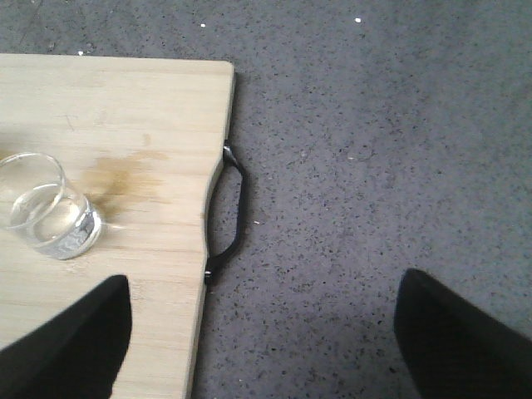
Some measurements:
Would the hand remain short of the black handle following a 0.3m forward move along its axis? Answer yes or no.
no
